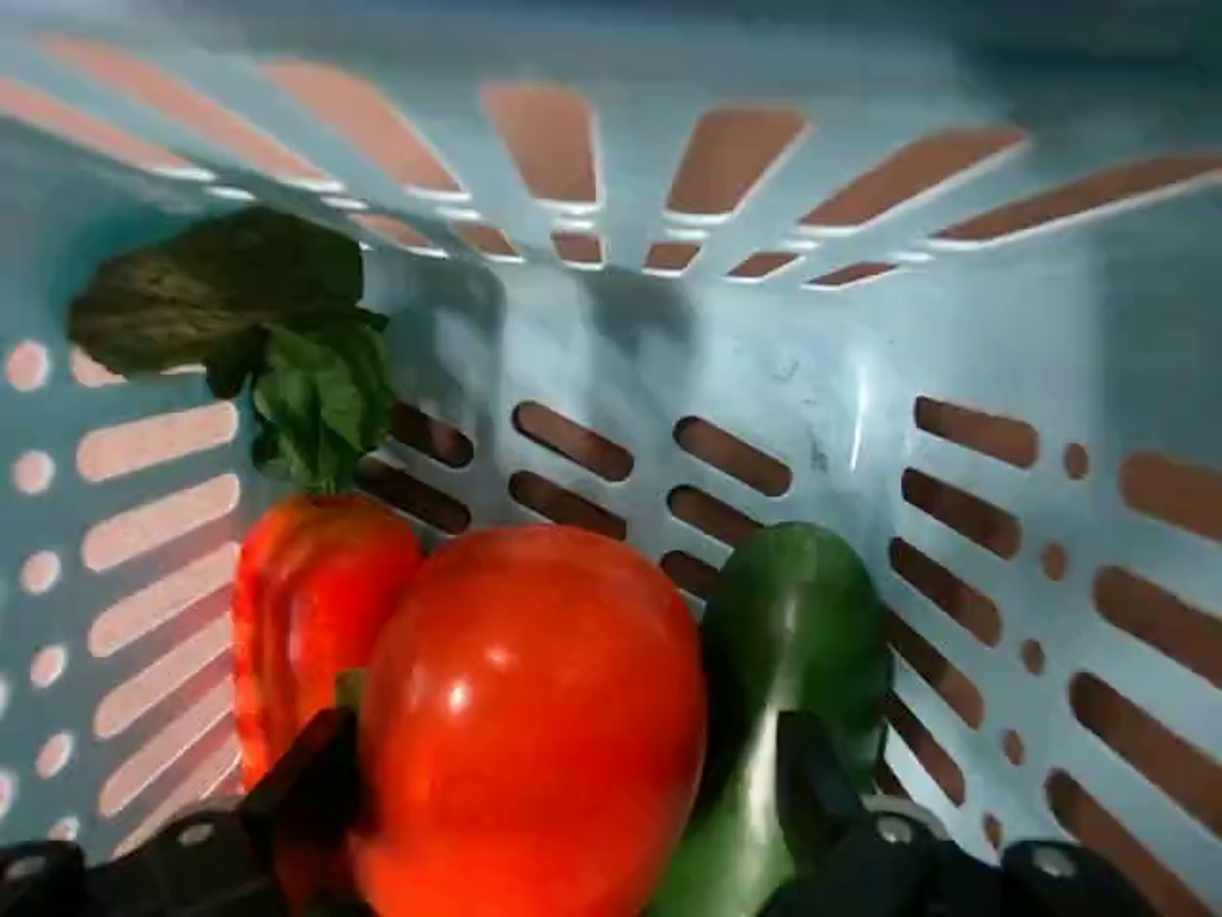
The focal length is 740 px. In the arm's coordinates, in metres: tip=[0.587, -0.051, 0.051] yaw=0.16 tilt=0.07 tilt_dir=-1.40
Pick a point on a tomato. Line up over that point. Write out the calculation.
Tomato: pixel (526, 726)
Where the gripper would land: (572, 720)
Offset right in the picture ≈ -0.007 m
Offset up in the picture ≈ 0.014 m
Picture right, in the arm's axes = (cos(yaw), sin(yaw)) = (cos(0.16), sin(0.16)) = (0.987, 0.159)
Picture up, in the arm's axes = (-sin(yaw), cos(yaw)) = (-0.159, 0.987)
Move = offset right × picture right + offset up × picture up = -0.007 × (0.987, 0.159) + 0.014 × (-0.159, 0.987) = (-0.009, 0.013) m
Goal = tip + move = (0.587, -0.051) + (-0.009, 0.013) = (0.578, -0.038) m
Length of the move = √((-0.009)² + 0.013²) = 0.016 m
Already lined up (within 0.02 m)? 0.016 < 0.02, so yes
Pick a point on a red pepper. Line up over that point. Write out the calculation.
Red pepper: pixel (304, 591)
Where the gripper would land: (572, 720)
Offset right in the picture ≈ -0.055 m
Offset up in the picture ≈ 0.028 m
Picture right, in the arm's axes = (cos(yaw), sin(yaw)) = (cos(0.16), sin(0.16)) = (0.987, 0.159)
Picture up, in the arm's axes = (-sin(yaw), cos(yaw)) = (-0.159, 0.987)
Move = offset right × picture right + offset up × picture up = -0.055 × (0.987, 0.159) + 0.028 × (-0.159, 0.987) = (-0.059, 0.019) m
Goal = tip + move = (0.587, -0.051) + (-0.059, 0.019) = (0.528, -0.032) m
Length of the move = √((-0.059)² + 0.019²) = 0.062 m
Already lined up (within 0.02 m)? 0.062 ≥ 0.02, so no
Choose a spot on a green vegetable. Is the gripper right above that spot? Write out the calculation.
Green vegetable: pixel (795, 648)
Where the gripper would land: (572, 720)
Offset right in the picture ≈ 0.048 m
Offset up in the picture ≈ 0.011 m
Picture right, in the arm's axes = (cos(yaw), sin(yaw)) = (cos(0.16), sin(0.16)) = (0.987, 0.159)
Picture up, in the arm's axes = (-sin(yaw), cos(yaw)) = (-0.159, 0.987)
Move = offset right × picture right + offset up × picture up = 0.048 × (0.987, 0.159) + 0.011 × (-0.159, 0.987) = (0.046, 0.018) m
Goal = tip + move = (0.587, -0.051) + (0.046, 0.018) = (0.633, -0.033) m
Length of the move = √(0.046² + 0.018²) = 0.049 m
Lined up (within 0.02 m)? 0.049 ≥ 0.02, so no
